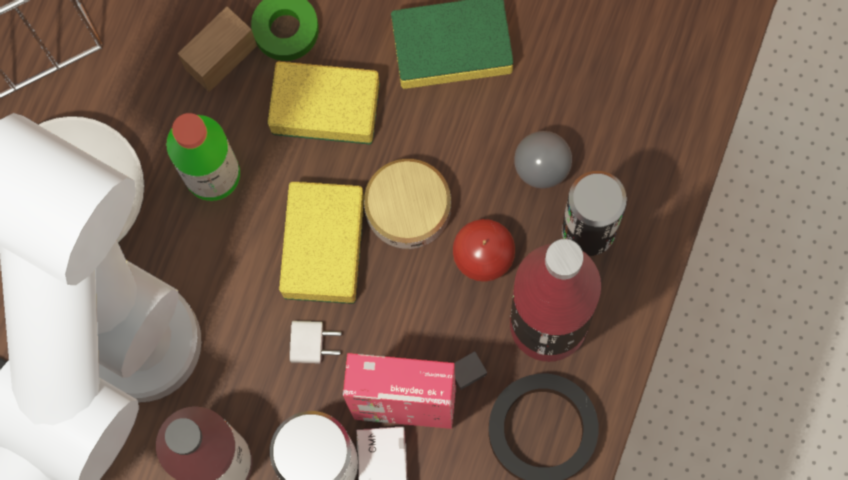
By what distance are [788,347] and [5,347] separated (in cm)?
112.9

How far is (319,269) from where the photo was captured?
174.3cm

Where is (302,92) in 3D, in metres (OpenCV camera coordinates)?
(-0.120, -0.146, 1.786)

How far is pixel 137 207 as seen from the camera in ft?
5.78

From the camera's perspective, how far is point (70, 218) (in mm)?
1258

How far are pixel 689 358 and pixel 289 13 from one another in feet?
2.88

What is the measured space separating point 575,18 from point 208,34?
37.2 centimetres

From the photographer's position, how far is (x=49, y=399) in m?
1.40

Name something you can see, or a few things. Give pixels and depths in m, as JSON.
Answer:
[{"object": "sponge", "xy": [324, 103], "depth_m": 1.783}]

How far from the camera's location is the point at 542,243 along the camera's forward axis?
1.78 m

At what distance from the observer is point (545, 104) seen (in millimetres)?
1816

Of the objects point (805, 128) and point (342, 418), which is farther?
point (805, 128)

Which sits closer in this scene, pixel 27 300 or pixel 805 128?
pixel 27 300

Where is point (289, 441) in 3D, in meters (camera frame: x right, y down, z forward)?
(-0.122, 0.183, 1.636)

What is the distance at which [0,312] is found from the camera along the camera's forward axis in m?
1.78

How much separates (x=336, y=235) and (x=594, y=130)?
283 millimetres

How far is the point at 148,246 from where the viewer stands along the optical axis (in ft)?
5.88

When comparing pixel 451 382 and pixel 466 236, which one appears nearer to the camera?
pixel 451 382
